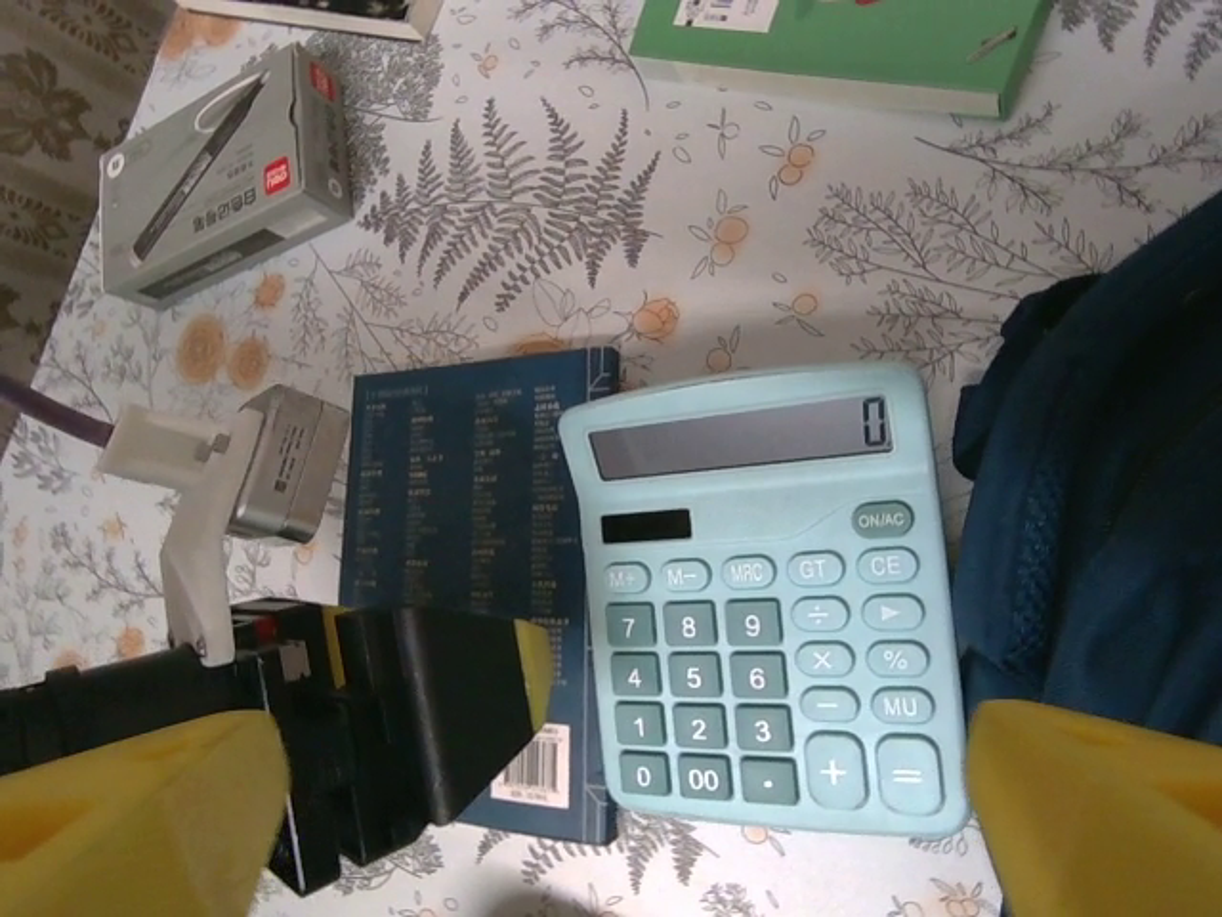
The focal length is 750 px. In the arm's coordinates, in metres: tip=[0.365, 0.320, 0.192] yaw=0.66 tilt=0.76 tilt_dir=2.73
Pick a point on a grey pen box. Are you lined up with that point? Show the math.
Grey pen box: at (218, 172)
Going straight down, the gripper lands at: (828, 665)
Offset right in the picture ≈ -0.274 m
Offset up in the picture ≈ 0.234 m
Picture right, in the arm's axes = (cos(yaw), sin(yaw)) = (cos(0.66), sin(0.66)) = (0.790, 0.613)
Picture up, in the arm's axes = (-sin(yaw), cos(yaw)) = (-0.613, 0.790)
Move = offset right × picture right + offset up × picture up = -0.274 × (0.790, 0.613) + 0.234 × (-0.613, 0.790) = (-0.360, 0.017) m
New position = tip + move = (0.365, 0.320) + (-0.360, 0.017) = (0.005, 0.337) m
Distance to move = √((-0.360)² + 0.017²) = 0.360 m
Lined up (within 0.02 m)? 0.360 ≥ 0.02, so no
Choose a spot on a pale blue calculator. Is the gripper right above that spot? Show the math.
Pale blue calculator: at (764, 595)
Going straight down, the gripper lands at: (828, 665)
Offset right in the picture ≈ -0.018 m
Offset up in the picture ≈ 0.022 m
Picture right, in the arm's axes = (cos(yaw), sin(yaw)) = (cos(0.66), sin(0.66)) = (0.790, 0.613)
Picture up, in the arm's axes = (-sin(yaw), cos(yaw)) = (-0.613, 0.790)
Move = offset right × picture right + offset up × picture up = -0.018 × (0.790, 0.613) + 0.022 × (-0.613, 0.790) = (-0.028, 0.006) m
New position = tip + move = (0.365, 0.320) + (-0.028, 0.006) = (0.337, 0.326) m
Distance to move = √((-0.028)² + 0.006²) = 0.029 m
Lined up (within 0.02 m)? 0.029 ≥ 0.02, so no
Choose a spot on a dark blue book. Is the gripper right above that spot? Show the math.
Dark blue book: at (449, 478)
Going straight down, the gripper lands at: (828, 665)
Offset right in the picture ≈ -0.149 m
Offset up in the picture ≈ 0.072 m
Picture right, in the arm's axes = (cos(yaw), sin(yaw)) = (cos(0.66), sin(0.66)) = (0.790, 0.613)
Picture up, in the arm's axes = (-sin(yaw), cos(yaw)) = (-0.613, 0.790)
Move = offset right × picture right + offset up × picture up = -0.149 × (0.790, 0.613) + 0.072 × (-0.613, 0.790) = (-0.162, -0.034) m
New position = tip + move = (0.365, 0.320) + (-0.162, -0.034) = (0.203, 0.286) m
Distance to move = √((-0.162)² + (-0.034)²) = 0.166 m
Lined up (within 0.02 m)? 0.166 ≥ 0.02, so no
